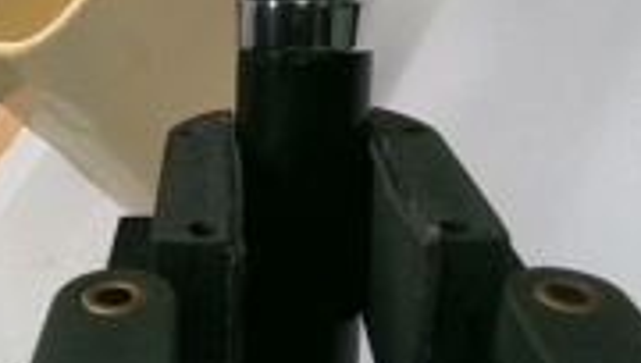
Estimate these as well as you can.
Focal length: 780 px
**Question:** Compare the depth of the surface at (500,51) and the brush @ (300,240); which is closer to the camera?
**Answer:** brush @ (300,240)

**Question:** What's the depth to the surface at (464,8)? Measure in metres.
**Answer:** 0.295

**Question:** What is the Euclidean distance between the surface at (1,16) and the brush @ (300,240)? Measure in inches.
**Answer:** 8.4

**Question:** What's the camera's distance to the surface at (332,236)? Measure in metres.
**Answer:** 0.093

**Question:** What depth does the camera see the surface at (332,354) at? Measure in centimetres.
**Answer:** 9.3

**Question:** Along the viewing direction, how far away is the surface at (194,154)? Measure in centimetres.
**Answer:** 9.2

